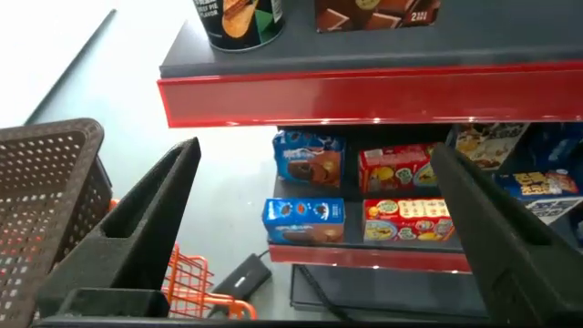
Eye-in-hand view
how much farther the spot at 279,274 is than the spot at 316,204	0.513 meters
how much farther the spot at 301,159 is than the spot at 342,105	0.365 meters
how much farther the spot at 86,221 is than the spot at 81,289	0.235 meters
the spot at 143,260 distance to camera	0.079 meters
